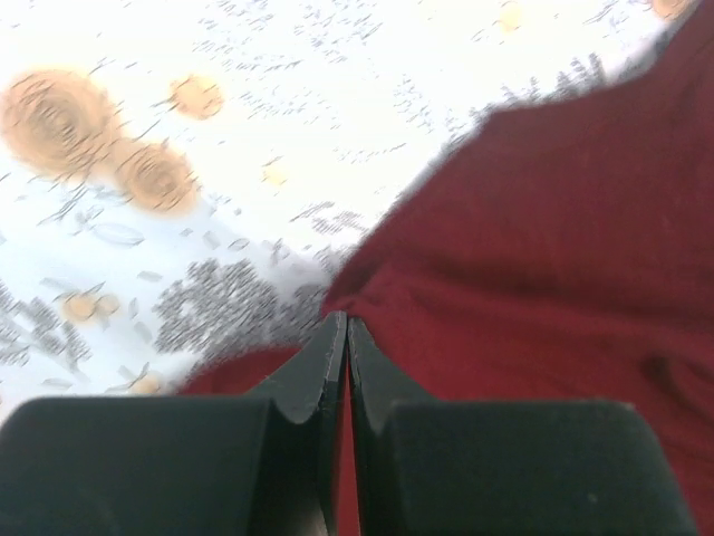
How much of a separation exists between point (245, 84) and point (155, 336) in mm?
120

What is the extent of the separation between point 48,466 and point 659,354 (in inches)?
11.11

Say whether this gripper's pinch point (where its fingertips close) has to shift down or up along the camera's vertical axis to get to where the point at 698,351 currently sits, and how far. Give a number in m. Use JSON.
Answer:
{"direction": "down", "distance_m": 0.025}

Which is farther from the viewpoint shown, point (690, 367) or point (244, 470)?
point (690, 367)

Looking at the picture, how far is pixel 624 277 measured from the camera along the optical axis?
225mm

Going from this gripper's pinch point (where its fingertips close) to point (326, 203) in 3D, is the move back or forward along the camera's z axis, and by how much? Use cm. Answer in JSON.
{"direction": "forward", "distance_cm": 5.5}

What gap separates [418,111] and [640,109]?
119 mm

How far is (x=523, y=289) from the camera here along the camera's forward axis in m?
0.22

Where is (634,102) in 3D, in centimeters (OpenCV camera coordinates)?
(14.6, -8.6, 22.0)

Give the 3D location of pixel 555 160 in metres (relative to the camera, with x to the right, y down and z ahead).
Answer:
(0.104, -0.056, 0.218)

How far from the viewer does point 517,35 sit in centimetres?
20.4

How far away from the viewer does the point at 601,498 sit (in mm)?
29

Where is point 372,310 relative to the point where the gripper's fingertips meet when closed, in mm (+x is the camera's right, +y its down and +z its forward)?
(13, 1, 64)

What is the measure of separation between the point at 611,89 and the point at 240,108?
0.18 m

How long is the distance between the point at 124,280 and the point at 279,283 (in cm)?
6.9

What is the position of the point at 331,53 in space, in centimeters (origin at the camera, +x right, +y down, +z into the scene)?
(-0.7, -9.5, 19.0)

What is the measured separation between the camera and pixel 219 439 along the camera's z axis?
3.1 cm

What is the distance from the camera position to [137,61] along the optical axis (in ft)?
0.58

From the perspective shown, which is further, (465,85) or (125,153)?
(465,85)

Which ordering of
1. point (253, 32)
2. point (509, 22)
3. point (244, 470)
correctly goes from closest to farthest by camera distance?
point (244, 470) < point (253, 32) < point (509, 22)

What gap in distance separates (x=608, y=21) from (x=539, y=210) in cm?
9.7

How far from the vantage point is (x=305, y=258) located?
0.21m

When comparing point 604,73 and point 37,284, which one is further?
point 604,73

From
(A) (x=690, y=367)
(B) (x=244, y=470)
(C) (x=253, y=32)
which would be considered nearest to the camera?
(B) (x=244, y=470)

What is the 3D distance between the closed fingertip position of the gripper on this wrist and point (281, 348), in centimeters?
7.5

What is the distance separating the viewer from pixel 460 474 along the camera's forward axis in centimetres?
3.0

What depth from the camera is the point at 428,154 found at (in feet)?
0.68
